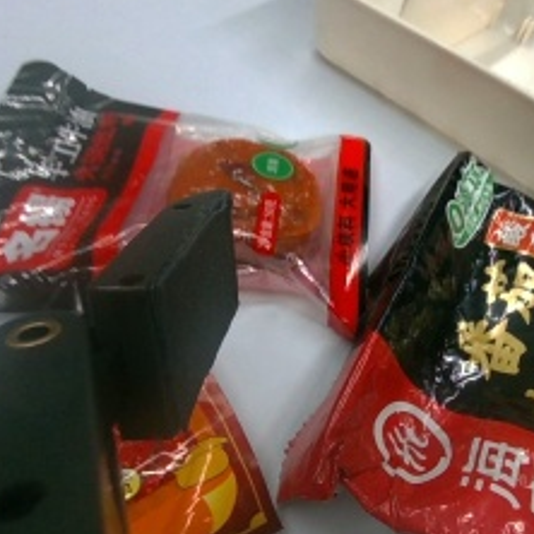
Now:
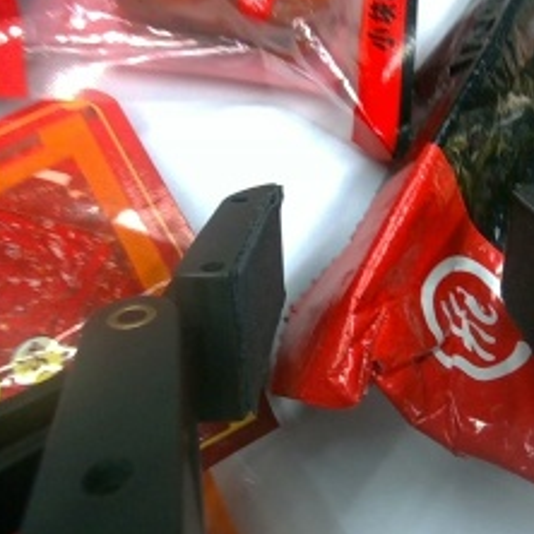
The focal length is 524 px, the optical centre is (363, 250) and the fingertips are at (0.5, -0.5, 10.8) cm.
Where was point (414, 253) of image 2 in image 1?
[367, 400]
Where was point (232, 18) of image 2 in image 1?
[248, 254]
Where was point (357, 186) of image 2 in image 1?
[333, 356]
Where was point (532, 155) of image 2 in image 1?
[449, 329]
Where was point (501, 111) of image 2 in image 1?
[423, 303]
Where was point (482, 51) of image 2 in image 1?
[406, 268]
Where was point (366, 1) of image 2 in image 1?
[334, 233]
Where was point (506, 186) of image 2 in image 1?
[431, 351]
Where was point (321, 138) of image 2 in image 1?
[306, 324]
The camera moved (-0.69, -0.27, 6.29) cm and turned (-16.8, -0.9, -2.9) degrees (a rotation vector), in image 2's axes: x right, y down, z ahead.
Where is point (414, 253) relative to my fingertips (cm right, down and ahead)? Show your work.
In image 1: (367, 400)
Lens distortion: small
Without the rotation = (367, 400) rotated by (16.8, 0.9, 2.9) degrees = (371, 243)
Shift in x = 371 − 414 = -43 px
Pixels from centre = 371 − 363 = 8 px
Depth = (focal length × move right − pixels from centre × move ahead) ÷ shift = (524 × (-0.69) − 8 × 6.29) ÷ (-43) = (-361.56 − 50.32) ÷ (-43) = -411.88 ÷ (-43) = 9.6 cm
Right of the camera = (x − centre x) × depth ÷ focal length = (414 − 363) × 9.6 ÷ 524 = 0.9 cm
Down from the camera = (y − centre y) × depth ÷ focal length = (253 − 250) × 9.6 ÷ 524 = 0.1 cm
From the fingertips = (right, down, depth) − fingertips = (0.9, 0.1, 9.6) − (0.5, -0.5, 10.8) = (0.4, 0.6, -1.2) cm
Is that point where the fingertips would close? yes
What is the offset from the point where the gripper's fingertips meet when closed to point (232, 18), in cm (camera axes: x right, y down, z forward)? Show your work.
In image 1: (248, 254)
Lens distortion: small
Without the rotation = (248, 254) rotated by (16.8, 0.9, 2.9) degrees = (256, 90)
Shift in y = 90 − 18 = 72 px
Pixels from centre = 90 − 250 = -160 px
Depth = (focal length × move down − pixels from centre × move ahead) ÷ shift = (524 × (-0.27) − (-160) × 6.29) ÷ 72 = (-141.48 − (-1006.4)) ÷ 72 = 864.92 ÷ 72 = 12.0 cm
Right of the camera = (x − centre x) × depth ÷ focal length = (232 − 363) × 12.0 ÷ 524 = -3.0 cm
Down from the camera = (y − centre y) × depth ÷ focal length = (18 − 250) × 12.0 ÷ 524 = -5.3 cm
From the fingertips = (right, down, depth) − fingertips = (-3.0, -5.3, 12.0) − (0.5, -0.5, 10.8) = (-3.5, -4.8, 1.2) cm
Is that point where the fingertips would close? no
